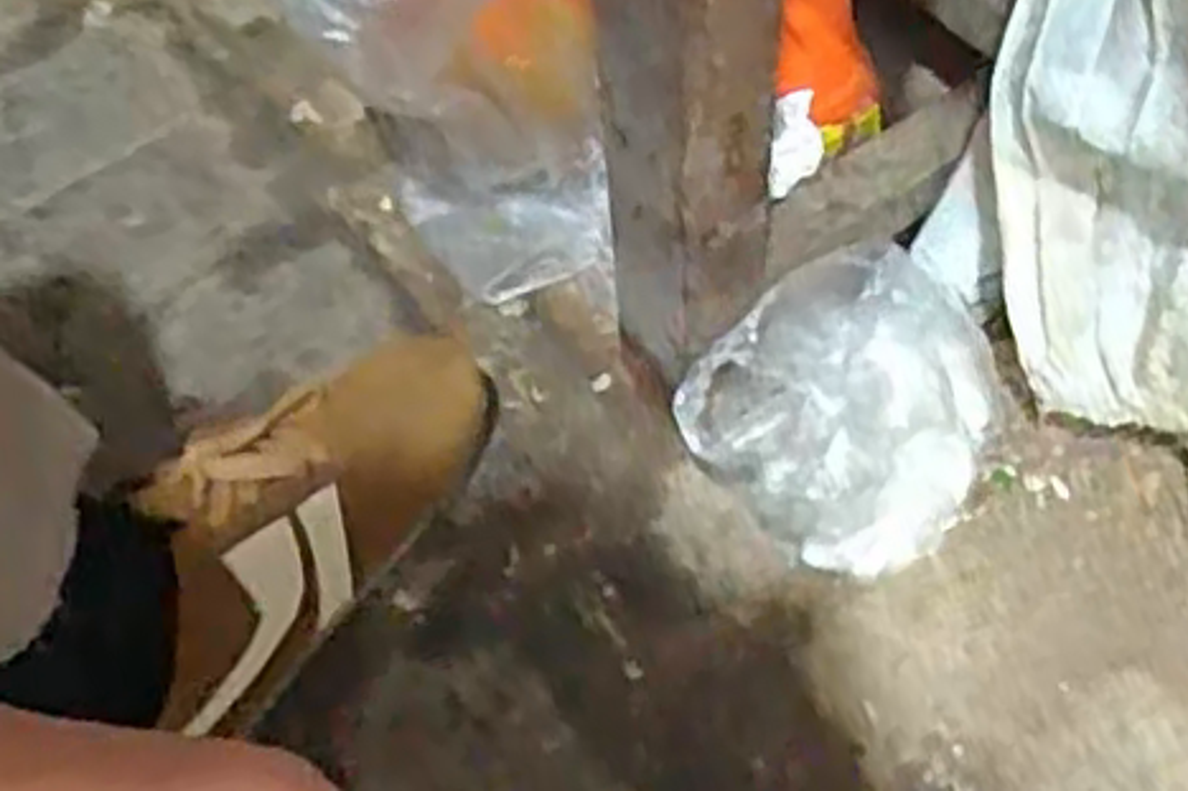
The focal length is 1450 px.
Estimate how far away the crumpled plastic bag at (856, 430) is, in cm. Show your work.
Opposite edges: (962, 302), (755, 516)
True span ≈ 14.0 cm
Span in the image = √((962 − 755)² + (516 − 302)²) = 298 px
Depth = focal length × true span ÷ span in the image = 1450 × 14.0 ÷ 298 = 68.1 cm
